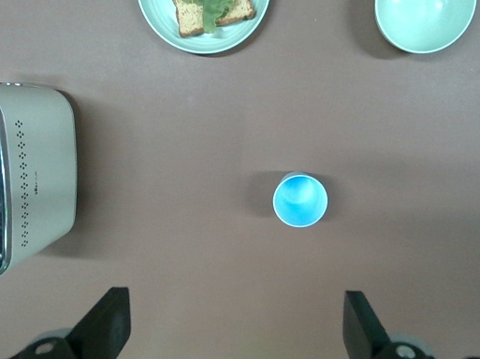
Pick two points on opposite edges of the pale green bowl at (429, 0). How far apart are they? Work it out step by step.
Real span: about 13.2 cm
Endpoints: (375, 0), (475, 0)
Apparent span = 475 - 375 = 100 px
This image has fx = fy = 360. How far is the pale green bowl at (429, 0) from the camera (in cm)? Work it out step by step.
Depth = focal length * real span / apparent span = 360 * 13.2 / 100 = 47.5 cm
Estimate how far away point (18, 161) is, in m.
0.450
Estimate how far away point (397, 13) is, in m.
0.531
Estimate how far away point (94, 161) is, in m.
0.602
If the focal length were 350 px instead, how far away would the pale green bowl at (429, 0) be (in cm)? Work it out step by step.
Depth = focal length * real span / apparent span = 350 * 13.2 / 100 = 46.2 cm
